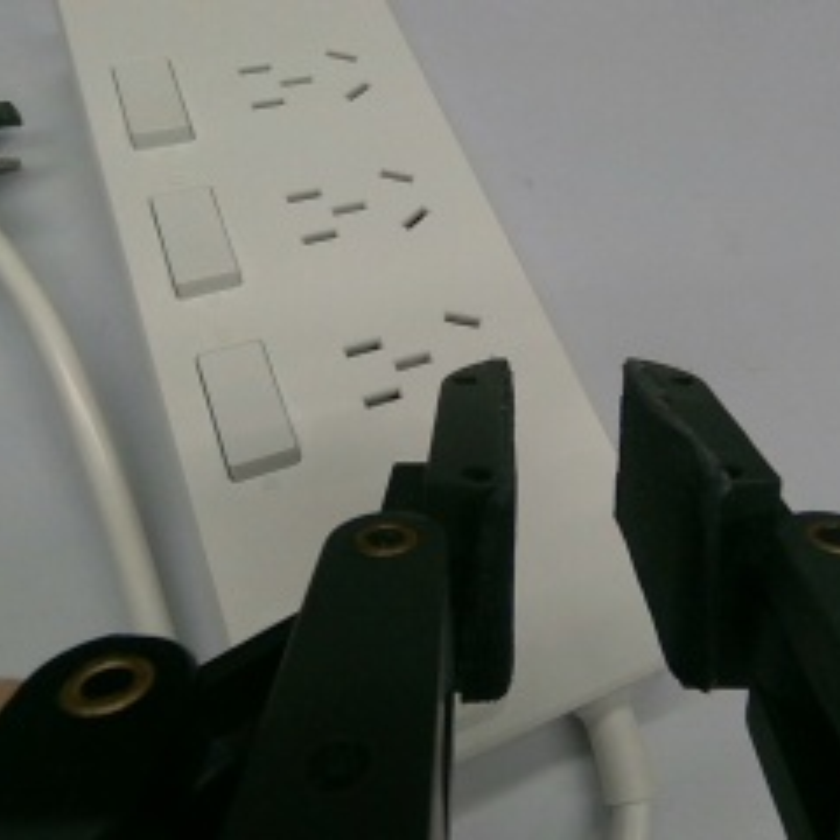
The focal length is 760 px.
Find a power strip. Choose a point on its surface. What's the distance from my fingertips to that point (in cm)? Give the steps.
Where the fingertips would meet: pixel (582, 434), depth ≈ 11.2 cm
Power strip: pixel (327, 271), depth ≈ 17.1 cm
Forward = object depth - fingertip depth = 17.1 - 11.2 = 5.9 cm
Right of the fingertips ≈ -5.2 cm
Down from the fingertips ≈ -3.6 cm
Distance = √(forward² + right² + down²) = √(5.9² + (-5.2)² + (-3.6)²) = 8.6 cm
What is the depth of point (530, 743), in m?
0.157
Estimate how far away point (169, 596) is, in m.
0.157
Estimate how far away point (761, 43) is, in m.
0.275
